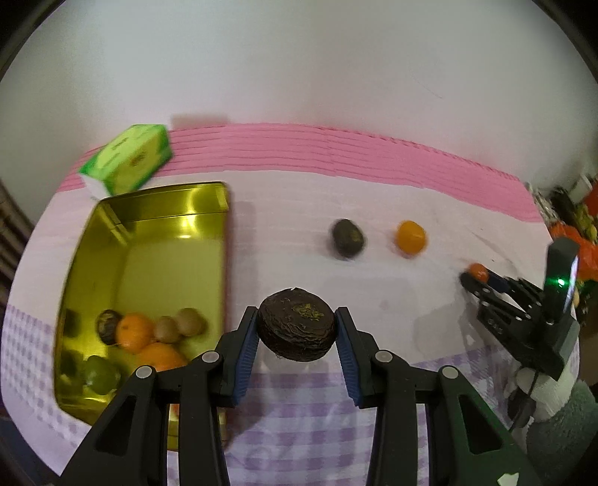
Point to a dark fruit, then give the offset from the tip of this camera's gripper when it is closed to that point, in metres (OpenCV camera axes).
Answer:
(296, 328), offset (0.000, -0.001, -0.031)

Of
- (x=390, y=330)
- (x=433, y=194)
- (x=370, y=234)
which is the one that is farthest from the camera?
(x=433, y=194)

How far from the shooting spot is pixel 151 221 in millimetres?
239

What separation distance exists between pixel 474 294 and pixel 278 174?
29.1 centimetres

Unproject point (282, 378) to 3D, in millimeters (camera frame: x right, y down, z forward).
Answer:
(-12, 102, 169)

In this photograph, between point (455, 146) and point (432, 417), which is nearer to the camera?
point (432, 417)

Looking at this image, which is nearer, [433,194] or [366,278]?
[366,278]

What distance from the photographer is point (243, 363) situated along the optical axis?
0.078 metres

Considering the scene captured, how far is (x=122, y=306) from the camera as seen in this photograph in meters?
0.182

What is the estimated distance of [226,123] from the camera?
36.9 cm

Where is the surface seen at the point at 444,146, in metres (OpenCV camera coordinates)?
(0.324, -0.236, 0.391)

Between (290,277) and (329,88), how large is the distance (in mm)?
328

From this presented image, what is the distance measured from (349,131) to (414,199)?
7.29 inches

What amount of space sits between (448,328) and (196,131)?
0.487 metres

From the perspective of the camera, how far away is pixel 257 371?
17.1cm

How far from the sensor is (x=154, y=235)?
22.9cm

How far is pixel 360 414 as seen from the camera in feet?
0.507

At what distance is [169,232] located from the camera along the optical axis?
233 mm
